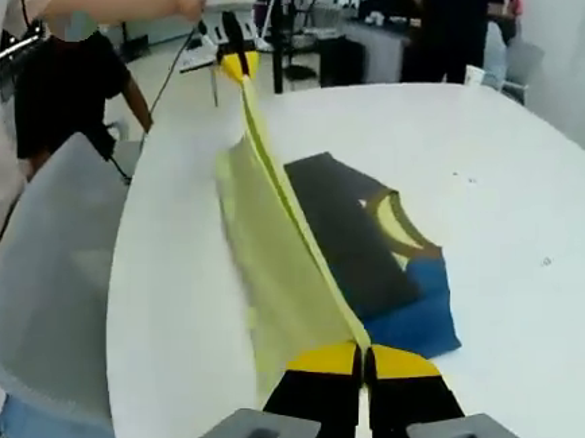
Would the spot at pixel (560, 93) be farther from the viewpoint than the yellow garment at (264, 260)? yes
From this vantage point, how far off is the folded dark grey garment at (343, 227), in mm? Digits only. 371
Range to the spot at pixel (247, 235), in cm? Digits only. 36.5
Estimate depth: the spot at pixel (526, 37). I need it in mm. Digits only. 1396
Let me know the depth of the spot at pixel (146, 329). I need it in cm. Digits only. 29.1
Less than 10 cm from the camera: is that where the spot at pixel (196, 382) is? no
